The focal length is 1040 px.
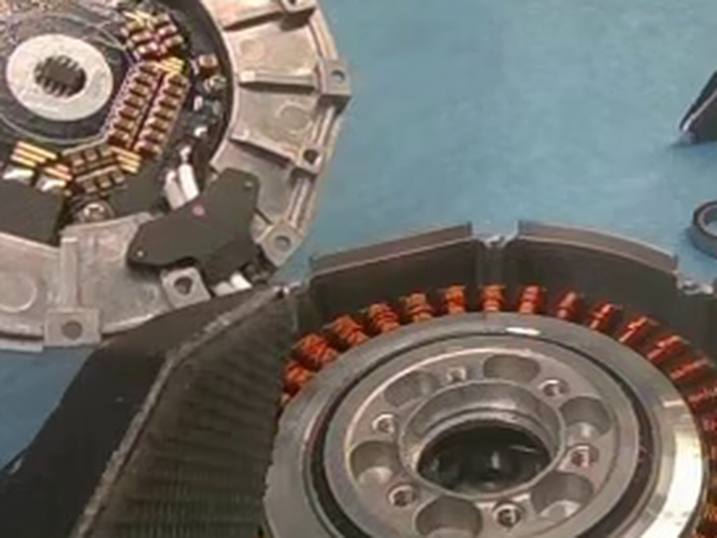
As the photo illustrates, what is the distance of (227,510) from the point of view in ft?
0.291

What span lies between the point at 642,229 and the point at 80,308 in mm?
124

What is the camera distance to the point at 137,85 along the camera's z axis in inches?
6.81

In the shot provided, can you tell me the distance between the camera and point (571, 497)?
0.133 metres

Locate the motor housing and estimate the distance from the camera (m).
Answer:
(523, 518), 0.128 m

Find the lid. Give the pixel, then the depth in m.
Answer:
[6, 82], 0.167 m

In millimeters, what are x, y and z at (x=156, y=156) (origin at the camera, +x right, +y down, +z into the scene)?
(-31, -18, 170)

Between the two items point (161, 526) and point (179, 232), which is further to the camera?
point (179, 232)

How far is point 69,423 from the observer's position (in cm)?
7.6

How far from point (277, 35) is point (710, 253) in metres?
0.101

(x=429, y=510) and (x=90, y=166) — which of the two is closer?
(x=429, y=510)

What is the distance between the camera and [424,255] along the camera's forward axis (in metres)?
0.171

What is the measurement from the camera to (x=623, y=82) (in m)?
0.282

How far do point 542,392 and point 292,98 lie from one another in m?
0.069

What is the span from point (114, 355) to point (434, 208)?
0.160 meters

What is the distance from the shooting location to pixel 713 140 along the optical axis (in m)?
0.252

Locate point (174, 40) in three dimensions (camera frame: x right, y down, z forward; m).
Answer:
(-0.030, -0.038, 0.178)

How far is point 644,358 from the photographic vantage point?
0.151 meters

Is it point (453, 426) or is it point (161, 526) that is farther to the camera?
point (453, 426)
